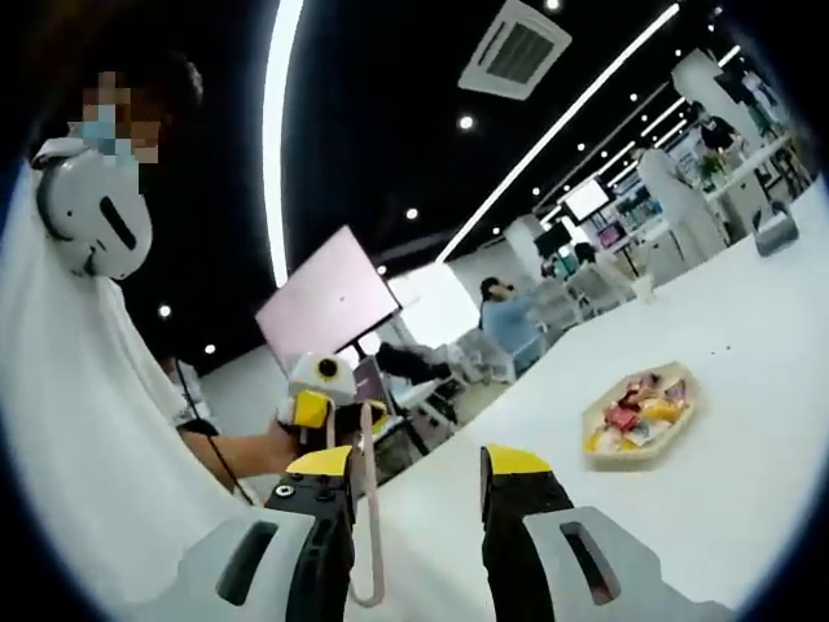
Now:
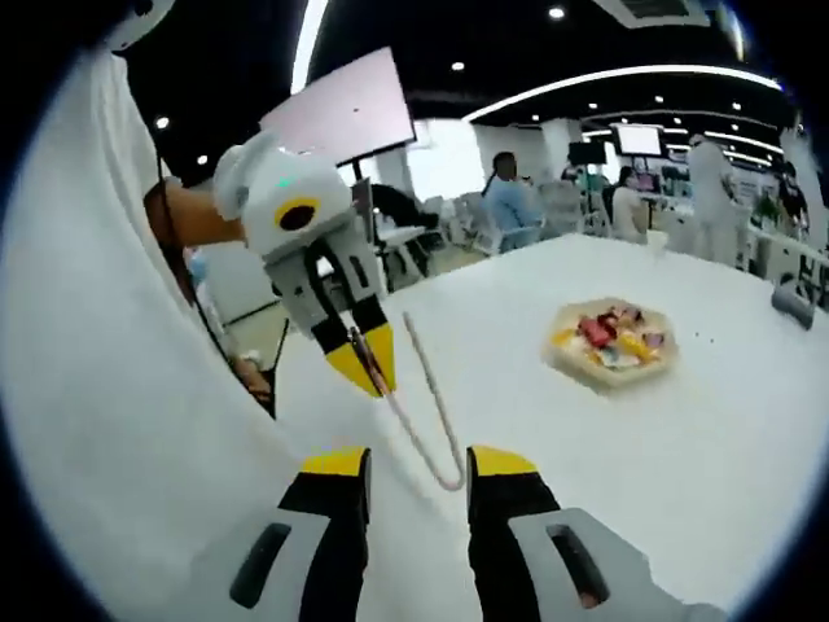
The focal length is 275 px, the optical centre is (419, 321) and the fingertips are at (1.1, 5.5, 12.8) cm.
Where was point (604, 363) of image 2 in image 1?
[637, 444]
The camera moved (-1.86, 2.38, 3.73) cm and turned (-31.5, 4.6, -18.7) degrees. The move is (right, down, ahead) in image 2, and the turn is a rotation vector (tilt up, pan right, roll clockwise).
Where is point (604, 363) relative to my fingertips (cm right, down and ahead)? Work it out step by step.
In image 1: (637, 444)
Lens distortion: too large to triangulate
Estimated depth ≈ 28.4 cm
Right of the camera ≈ 23.1 cm
Down from the camera ≈ 5.3 cm
From the fingertips = (right, down, depth) − fingertips = (23.1, 5.3, 28.4) − (1.1, 5.5, 12.8) = (22.0, -0.2, 15.6) cm
Between the fingers? no
